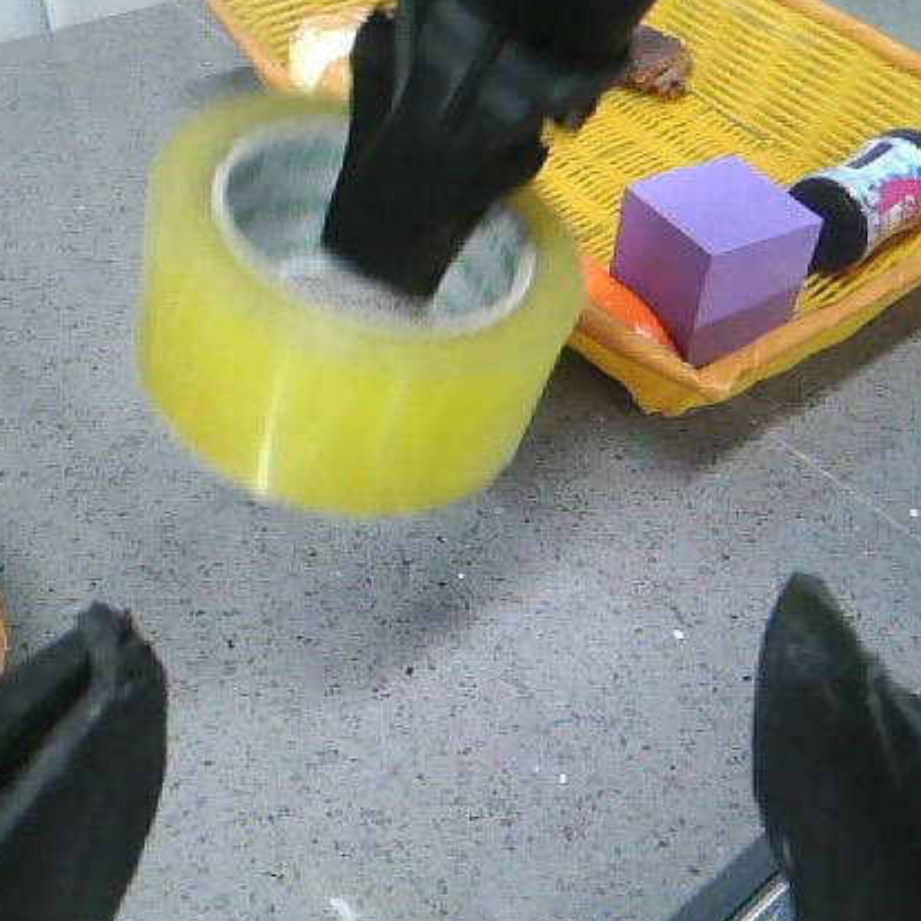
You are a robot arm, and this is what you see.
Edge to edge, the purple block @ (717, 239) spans 7.8 centimetres.
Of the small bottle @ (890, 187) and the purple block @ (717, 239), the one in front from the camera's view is the purple block.
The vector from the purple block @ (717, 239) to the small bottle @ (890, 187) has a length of 12.7 centimetres.
